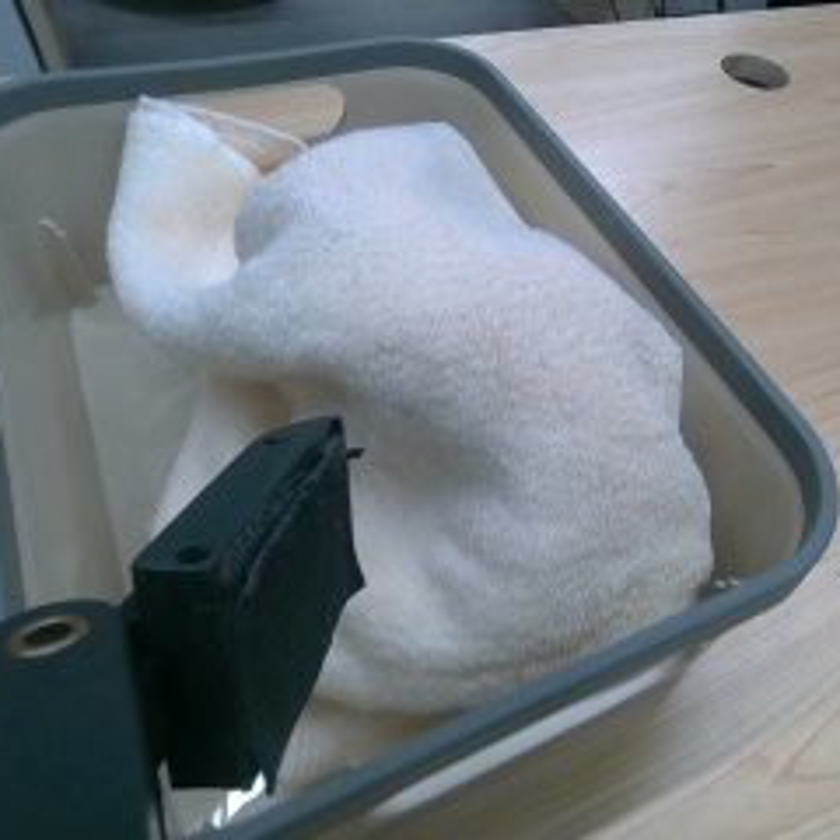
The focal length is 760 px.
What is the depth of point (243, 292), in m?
0.19
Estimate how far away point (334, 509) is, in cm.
9.3
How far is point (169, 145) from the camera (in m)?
0.26
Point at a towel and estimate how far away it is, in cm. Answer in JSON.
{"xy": [344, 274], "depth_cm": 17.7}
